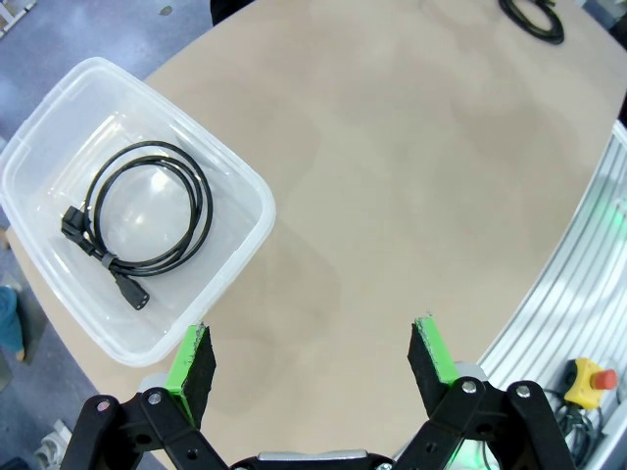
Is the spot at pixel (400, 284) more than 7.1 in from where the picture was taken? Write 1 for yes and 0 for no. 1
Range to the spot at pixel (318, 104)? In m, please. 0.446
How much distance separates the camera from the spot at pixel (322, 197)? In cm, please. 41.8
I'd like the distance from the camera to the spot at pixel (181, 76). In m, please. 0.454
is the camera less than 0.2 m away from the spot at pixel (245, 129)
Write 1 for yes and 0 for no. 0
